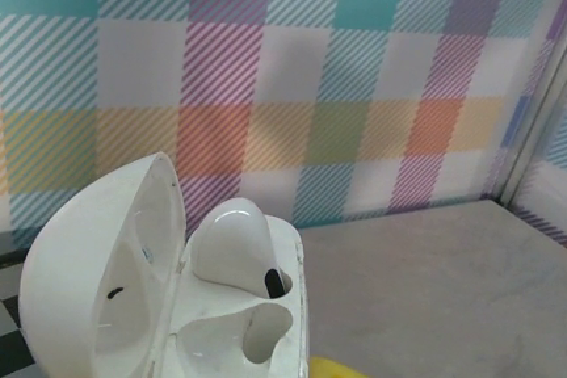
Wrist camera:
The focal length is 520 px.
Operator: Making a two-panel strip of the earbud near (234, 255) and the lid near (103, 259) arranged as they are in the photo, which panel goes on the right, the lid or the earbud near (234, 255)?
Robot: the earbud
Operator: After the earbud near (234, 255) and the lid trade places, the earbud near (234, 255) ends up on which side of where it started in the image, left or right?
Robot: left
